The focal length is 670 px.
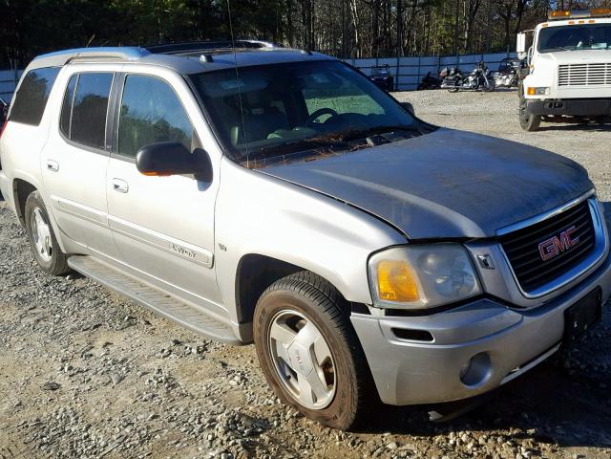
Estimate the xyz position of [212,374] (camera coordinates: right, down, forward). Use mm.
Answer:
(-555, 862, 3994)

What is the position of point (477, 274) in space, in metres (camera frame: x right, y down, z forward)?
(0.72, 0.19, 2.79)

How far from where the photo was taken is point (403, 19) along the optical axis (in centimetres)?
5919

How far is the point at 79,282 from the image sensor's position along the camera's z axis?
19.0ft

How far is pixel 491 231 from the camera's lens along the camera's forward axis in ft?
9.32

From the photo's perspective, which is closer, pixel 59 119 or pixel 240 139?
pixel 240 139

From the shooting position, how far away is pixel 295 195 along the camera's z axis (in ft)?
10.4

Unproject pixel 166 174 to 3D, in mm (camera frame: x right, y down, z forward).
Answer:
(-740, -292, 3568)

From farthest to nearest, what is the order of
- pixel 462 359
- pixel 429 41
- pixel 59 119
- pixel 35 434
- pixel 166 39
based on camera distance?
pixel 429 41 → pixel 166 39 → pixel 59 119 → pixel 35 434 → pixel 462 359

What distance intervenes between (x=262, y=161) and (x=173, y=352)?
1.50 meters

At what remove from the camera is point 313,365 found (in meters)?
3.19

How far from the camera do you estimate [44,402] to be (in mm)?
3811

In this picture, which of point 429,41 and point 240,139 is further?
point 429,41

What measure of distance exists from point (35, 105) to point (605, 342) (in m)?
4.67

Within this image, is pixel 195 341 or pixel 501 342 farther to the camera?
pixel 195 341

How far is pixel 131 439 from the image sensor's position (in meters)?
3.38

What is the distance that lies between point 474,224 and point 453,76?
25961 mm

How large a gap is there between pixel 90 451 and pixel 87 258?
2.29 metres

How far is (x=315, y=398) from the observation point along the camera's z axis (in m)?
3.29

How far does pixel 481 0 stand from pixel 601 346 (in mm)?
56648

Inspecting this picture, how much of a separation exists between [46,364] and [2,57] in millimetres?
34694

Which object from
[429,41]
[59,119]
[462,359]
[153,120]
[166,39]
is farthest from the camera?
[429,41]

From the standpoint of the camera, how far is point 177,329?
471cm
